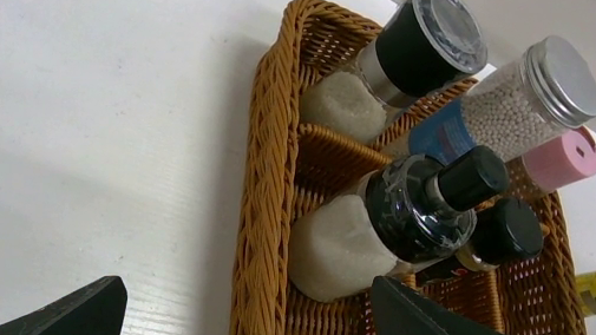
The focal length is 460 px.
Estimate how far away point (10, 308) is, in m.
0.233
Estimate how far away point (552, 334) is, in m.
0.376
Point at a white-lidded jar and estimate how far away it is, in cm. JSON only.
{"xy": [541, 94], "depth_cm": 27.1}
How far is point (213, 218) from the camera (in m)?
0.307
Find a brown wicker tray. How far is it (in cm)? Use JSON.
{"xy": [264, 327], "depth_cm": 23.3}
